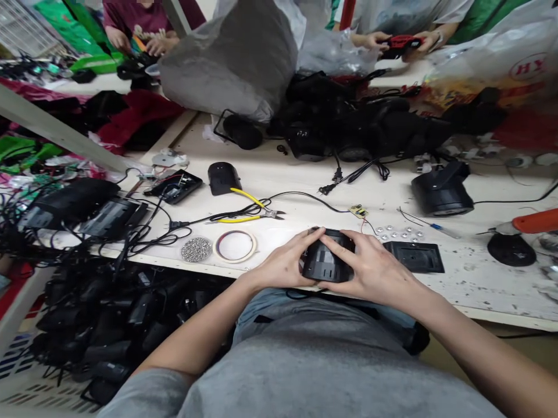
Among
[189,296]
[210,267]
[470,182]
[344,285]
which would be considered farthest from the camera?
[189,296]

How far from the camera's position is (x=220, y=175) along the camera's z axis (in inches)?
17.07

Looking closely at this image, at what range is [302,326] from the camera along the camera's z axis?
0.251 meters

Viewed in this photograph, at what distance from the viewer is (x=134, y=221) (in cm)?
40.3

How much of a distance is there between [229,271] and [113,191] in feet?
1.187

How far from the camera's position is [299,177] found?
460 mm

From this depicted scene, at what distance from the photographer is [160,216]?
1.425 feet

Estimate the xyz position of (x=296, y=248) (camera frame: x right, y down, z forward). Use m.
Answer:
(0.029, 0.087, 0.302)

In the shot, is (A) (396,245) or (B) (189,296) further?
(B) (189,296)

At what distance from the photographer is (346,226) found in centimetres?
39.1

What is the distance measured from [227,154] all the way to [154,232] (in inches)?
12.99

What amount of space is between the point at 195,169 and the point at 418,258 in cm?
57.3

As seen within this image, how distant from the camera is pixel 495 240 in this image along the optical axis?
0.357m

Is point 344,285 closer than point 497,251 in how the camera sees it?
Yes

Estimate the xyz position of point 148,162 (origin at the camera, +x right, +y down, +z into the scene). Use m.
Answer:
(-0.362, -0.173, 0.498)

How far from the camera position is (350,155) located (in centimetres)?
44.2

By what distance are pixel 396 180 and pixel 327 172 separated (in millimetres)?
162

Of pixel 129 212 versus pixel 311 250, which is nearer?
pixel 311 250

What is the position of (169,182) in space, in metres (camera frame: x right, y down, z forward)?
(-0.270, -0.086, 0.444)

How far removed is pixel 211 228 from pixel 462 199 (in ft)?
1.628

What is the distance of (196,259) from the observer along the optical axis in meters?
0.371

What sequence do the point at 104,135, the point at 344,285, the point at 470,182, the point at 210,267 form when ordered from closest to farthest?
1. the point at 344,285
2. the point at 210,267
3. the point at 470,182
4. the point at 104,135

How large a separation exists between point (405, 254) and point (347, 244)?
4.98 inches
